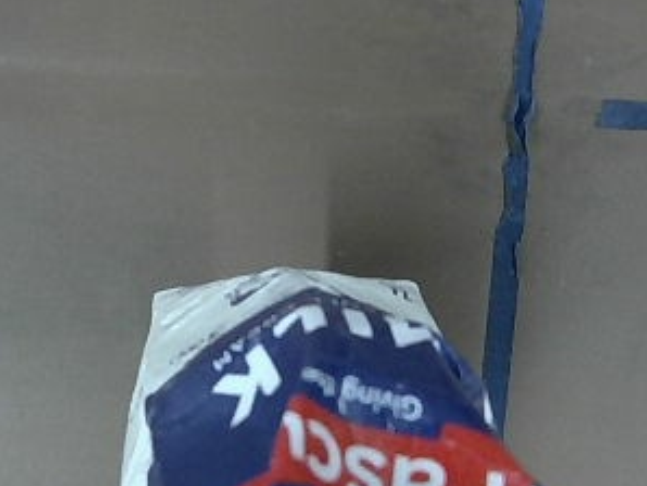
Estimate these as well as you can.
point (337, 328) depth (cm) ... 17
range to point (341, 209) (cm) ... 37
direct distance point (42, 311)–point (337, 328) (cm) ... 22
